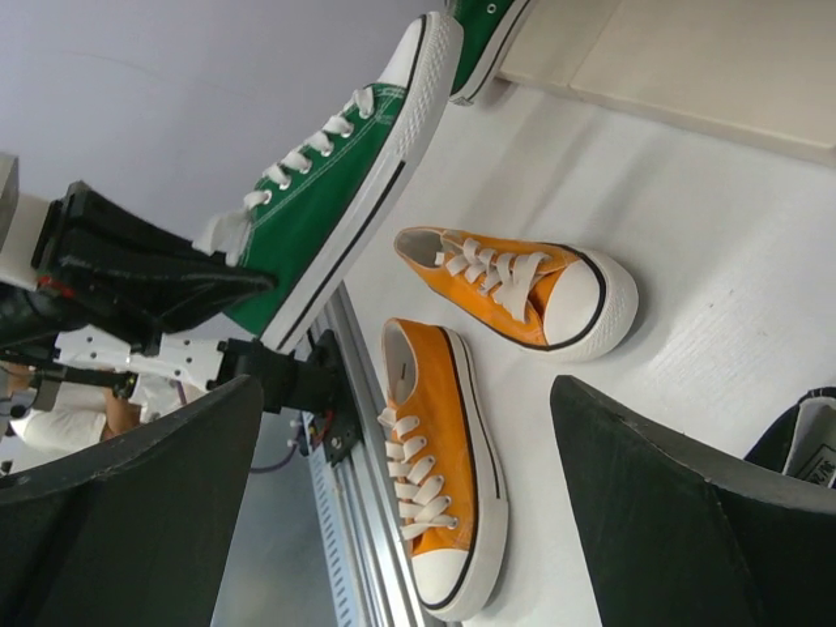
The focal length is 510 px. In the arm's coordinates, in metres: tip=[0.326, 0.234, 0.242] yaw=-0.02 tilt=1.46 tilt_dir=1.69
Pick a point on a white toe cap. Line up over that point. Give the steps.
White toe cap: pixel (576, 294)
Where the gripper would land: (732, 487)
Gap right in the picture ≈ -0.046 m
Gap up in the picture ≈ 0.127 m
Picture right, in the arm's axes = (cos(yaw), sin(yaw)) = (cos(-0.02), sin(-0.02)) = (1.000, -0.020)
Picture up, in the arm's axes = (-sin(yaw), cos(yaw)) = (0.020, 1.000)
Move = gap right * picture right + gap up * picture up = -0.046 * (1.000, -0.020) + 0.127 * (0.020, 1.000) = (-0.043, 0.128) m
Goal = tip + move = (0.326, 0.234) + (-0.043, 0.128) = (0.283, 0.362) m
Distance to move = sqrt((-0.043)^2 + 0.128^2) = 0.135 m
Already lined up (within 0.02 m)? 0.135 >= 0.02, so no
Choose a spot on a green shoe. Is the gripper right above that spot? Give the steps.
Green shoe: pixel (315, 208)
Where the gripper would land: (732, 487)
Gap right in the picture ≈ -0.122 m
Gap up in the picture ≈ 0.165 m
Picture right, in the arm's axes = (cos(yaw), sin(yaw)) = (cos(-0.02), sin(-0.02)) = (1.000, -0.020)
Picture up, in the arm's axes = (-sin(yaw), cos(yaw)) = (0.020, 1.000)
Move = gap right * picture right + gap up * picture up = -0.122 * (1.000, -0.020) + 0.165 * (0.020, 1.000) = (-0.119, 0.167) m
Goal = tip + move = (0.326, 0.234) + (-0.119, 0.167) = (0.207, 0.401) m
Distance to move = sqrt((-0.119)^2 + 0.167^2) = 0.205 m
Lined up (within 0.02 m)? 0.205 >= 0.02, so no
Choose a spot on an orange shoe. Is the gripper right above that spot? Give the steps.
Orange shoe: pixel (446, 470)
Where the gripper would land: (732, 487)
Gap right in the picture ≈ -0.193 m
Gap up in the picture ≈ 0.038 m
Picture right, in the arm's axes = (cos(yaw), sin(yaw)) = (cos(-0.02), sin(-0.02)) = (1.000, -0.020)
Picture up, in the arm's axes = (-sin(yaw), cos(yaw)) = (0.020, 1.000)
Move = gap right * picture right + gap up * picture up = -0.193 * (1.000, -0.020) + 0.038 * (0.020, 1.000) = (-0.192, 0.042) m
Goal = tip + move = (0.326, 0.234) + (-0.192, 0.042) = (0.134, 0.276) m
Distance to move = sqrt((-0.192)^2 + 0.042^2) = 0.197 m
Lined up (within 0.02 m)? 0.197 >= 0.02, so no
